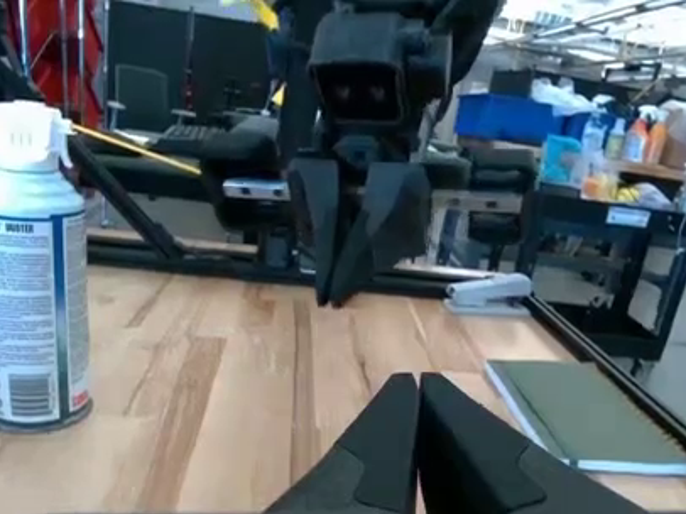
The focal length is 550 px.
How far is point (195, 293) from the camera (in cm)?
67.4
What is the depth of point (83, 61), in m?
2.772
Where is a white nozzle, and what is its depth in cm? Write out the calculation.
Position in the image: (21, 127)
Endpoints: (22, 102), (22, 169)
Size in pixels = 169 - 102 = 67 px
Physical size ~ 4.1 cm
Depth = focal length * physical size / size in pixels = 550 * 4.1 / 67 = 33.7 cm
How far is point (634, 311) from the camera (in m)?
2.872
